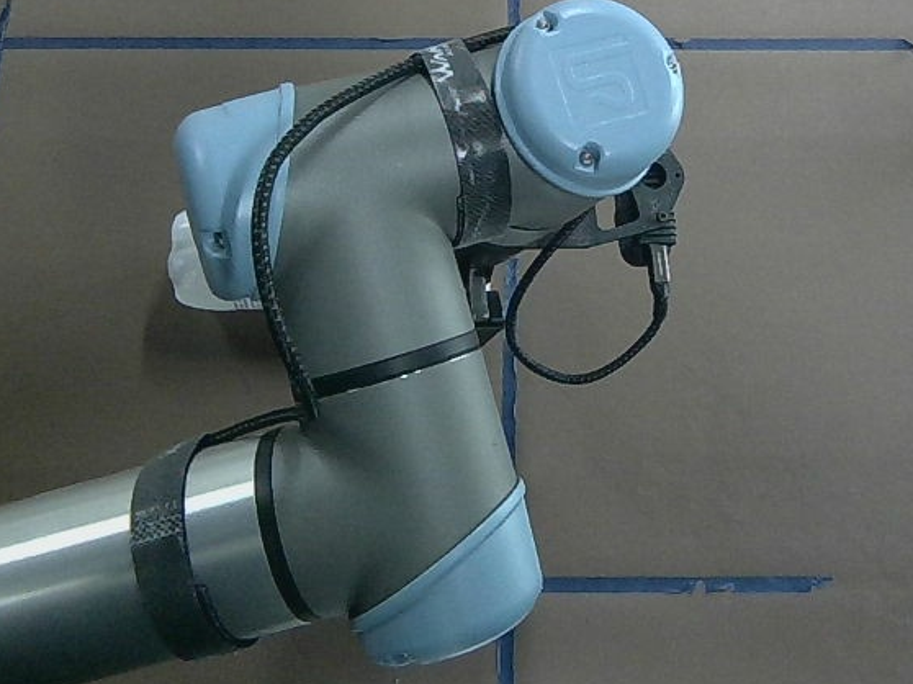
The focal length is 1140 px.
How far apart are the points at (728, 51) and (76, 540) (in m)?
0.616
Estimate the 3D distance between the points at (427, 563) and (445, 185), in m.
0.138
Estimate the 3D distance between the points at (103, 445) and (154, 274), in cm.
12.3
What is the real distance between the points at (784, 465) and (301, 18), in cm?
49.4
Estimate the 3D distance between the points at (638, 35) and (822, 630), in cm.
48.3
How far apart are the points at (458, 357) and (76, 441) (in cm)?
47.3
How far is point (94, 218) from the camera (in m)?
0.843
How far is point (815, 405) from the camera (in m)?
0.797
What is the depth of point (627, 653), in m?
0.740
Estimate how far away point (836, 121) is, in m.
0.882
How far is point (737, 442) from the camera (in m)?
0.789
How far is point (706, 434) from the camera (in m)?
0.792
